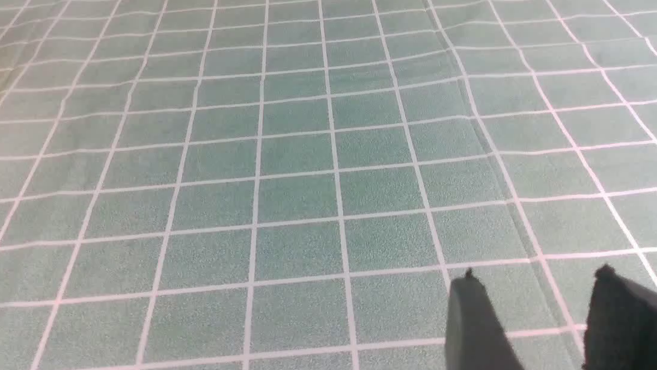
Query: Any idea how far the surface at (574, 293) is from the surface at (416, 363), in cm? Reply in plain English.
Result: Just about 7.5 cm.
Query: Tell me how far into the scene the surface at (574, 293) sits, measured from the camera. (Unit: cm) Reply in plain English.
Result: The camera is 23.4 cm from the surface at (574, 293).
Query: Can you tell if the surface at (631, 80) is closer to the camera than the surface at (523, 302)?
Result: no
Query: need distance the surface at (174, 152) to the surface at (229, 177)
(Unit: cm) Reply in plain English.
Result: 4.7 cm or so.
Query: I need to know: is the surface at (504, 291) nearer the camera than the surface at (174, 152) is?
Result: yes
